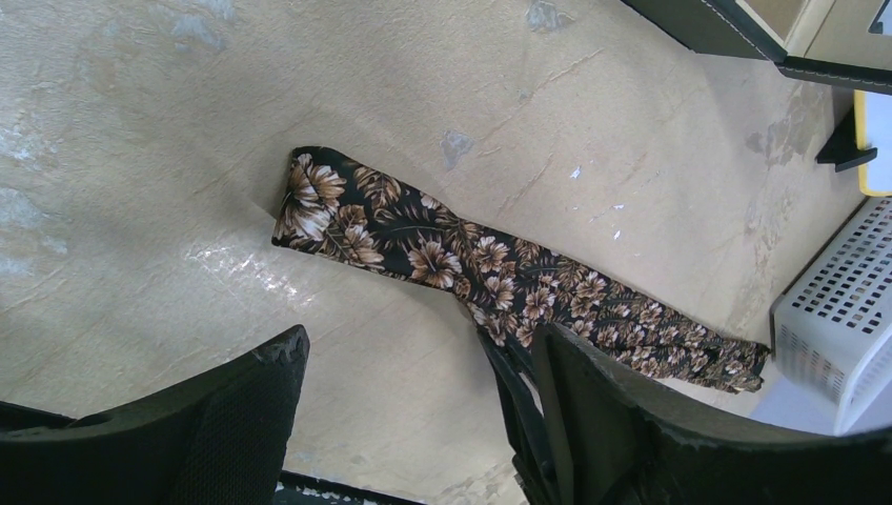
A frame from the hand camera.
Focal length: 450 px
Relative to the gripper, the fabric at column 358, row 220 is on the left.
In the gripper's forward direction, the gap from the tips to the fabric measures 0.06 metres.
